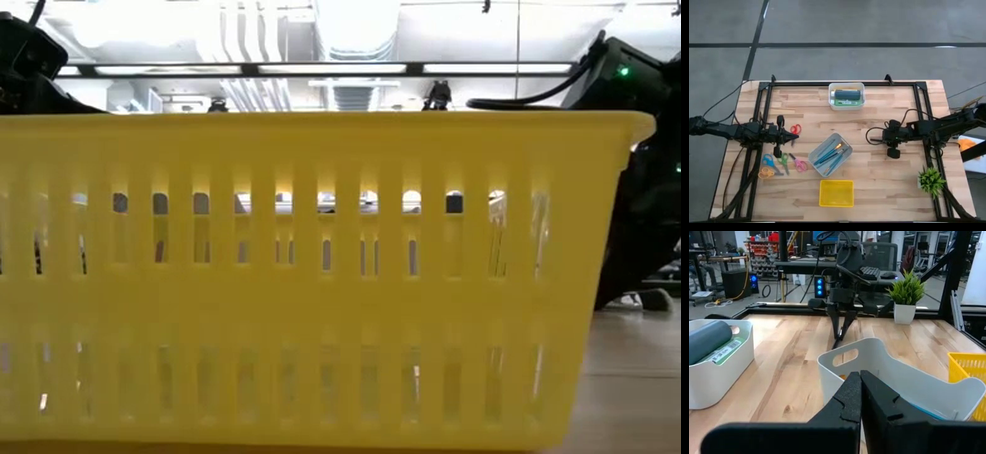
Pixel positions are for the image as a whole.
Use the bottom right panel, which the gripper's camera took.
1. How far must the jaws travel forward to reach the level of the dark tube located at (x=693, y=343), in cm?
20.6
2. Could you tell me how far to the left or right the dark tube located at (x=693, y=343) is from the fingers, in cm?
left 24.9
